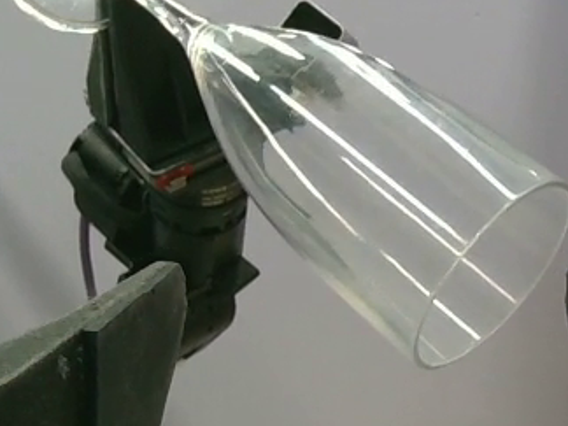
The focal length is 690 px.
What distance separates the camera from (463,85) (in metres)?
0.854

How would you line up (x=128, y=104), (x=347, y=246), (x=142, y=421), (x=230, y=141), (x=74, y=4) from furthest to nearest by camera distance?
(x=128, y=104)
(x=74, y=4)
(x=230, y=141)
(x=347, y=246)
(x=142, y=421)

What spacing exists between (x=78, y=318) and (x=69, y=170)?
363mm

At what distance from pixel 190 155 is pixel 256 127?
16.4 cm

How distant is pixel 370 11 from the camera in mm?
852

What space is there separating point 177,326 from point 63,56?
0.802 metres

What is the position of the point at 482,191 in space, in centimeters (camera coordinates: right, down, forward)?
(4.2, -0.4, 14.1)

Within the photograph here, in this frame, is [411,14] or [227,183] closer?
[227,183]

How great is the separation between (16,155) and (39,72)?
105 millimetres

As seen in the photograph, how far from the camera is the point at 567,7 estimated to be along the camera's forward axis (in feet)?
2.754

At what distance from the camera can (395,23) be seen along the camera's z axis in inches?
33.52

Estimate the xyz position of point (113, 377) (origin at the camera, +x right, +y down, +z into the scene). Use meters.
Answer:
(-0.027, 0.026, 0.114)

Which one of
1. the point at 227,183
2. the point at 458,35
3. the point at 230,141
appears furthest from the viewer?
the point at 458,35

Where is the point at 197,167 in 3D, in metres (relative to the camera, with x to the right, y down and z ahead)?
(-0.041, -0.022, 0.342)

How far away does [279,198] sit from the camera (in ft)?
0.574

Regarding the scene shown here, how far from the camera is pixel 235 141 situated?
187mm

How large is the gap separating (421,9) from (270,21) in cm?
18.9

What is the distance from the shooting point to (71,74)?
883 millimetres

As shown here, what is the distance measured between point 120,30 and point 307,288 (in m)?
0.620

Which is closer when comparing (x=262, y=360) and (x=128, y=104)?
(x=128, y=104)

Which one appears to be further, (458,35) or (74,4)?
(458,35)

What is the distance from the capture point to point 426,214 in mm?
144

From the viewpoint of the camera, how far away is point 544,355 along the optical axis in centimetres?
87.6
